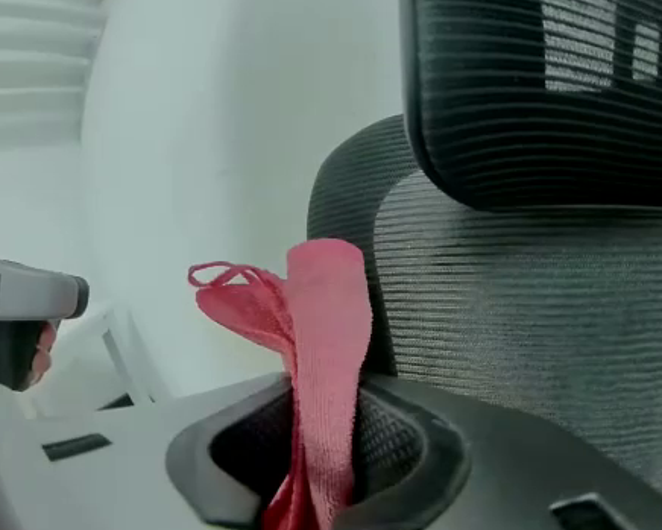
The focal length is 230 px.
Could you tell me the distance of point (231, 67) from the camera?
237 millimetres

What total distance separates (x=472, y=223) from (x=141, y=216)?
2.002 ft

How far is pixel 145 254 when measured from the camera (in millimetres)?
456

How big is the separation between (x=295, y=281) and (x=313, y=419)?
0.053 meters

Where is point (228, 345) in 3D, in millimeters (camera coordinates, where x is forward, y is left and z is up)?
(359, 173, -137)

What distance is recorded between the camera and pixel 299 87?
204 millimetres

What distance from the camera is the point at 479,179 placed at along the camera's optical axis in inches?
2.58

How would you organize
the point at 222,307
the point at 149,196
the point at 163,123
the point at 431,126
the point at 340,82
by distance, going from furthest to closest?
the point at 149,196 → the point at 163,123 → the point at 340,82 → the point at 222,307 → the point at 431,126

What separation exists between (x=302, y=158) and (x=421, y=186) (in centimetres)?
13.9

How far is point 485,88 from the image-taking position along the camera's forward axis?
0.147ft

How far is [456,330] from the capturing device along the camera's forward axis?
11.9 cm

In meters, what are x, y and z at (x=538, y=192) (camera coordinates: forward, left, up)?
(0.066, -0.077, 0.026)

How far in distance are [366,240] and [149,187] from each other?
0.496 m

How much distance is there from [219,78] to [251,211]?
8.22 inches

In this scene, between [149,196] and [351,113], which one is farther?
[149,196]

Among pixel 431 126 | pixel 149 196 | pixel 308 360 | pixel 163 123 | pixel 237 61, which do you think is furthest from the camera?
pixel 149 196

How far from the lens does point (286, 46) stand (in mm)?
197

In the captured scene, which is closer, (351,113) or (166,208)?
(351,113)

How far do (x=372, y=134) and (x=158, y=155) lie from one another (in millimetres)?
439

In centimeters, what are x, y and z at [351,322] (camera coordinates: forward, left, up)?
(8.3, -0.8, -2.1)

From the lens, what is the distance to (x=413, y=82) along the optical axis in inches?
1.99

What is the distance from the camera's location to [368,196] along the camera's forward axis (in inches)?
5.75
